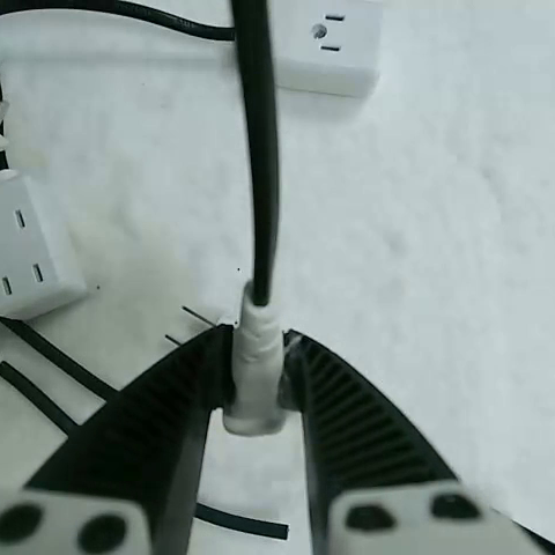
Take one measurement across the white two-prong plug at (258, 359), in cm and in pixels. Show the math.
Physical size ≈ 1.2 cm
Edges: (232, 356), (282, 363)
Size in pixels = √((282 - 232)² + (363 - 356)²) = 50 px
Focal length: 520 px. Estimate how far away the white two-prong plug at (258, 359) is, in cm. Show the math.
Distance from the camera = focal length × physical size / size in pixels = 520 × 1.2 / 50 = 12.5 cm
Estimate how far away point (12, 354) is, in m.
0.205
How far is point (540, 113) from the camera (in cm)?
20.7
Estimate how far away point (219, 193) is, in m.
0.208
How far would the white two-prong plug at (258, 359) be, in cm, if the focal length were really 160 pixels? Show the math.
Distance from the camera = focal length × physical size / size in pixels = 160 × 1.2 / 50 = 3.8 cm
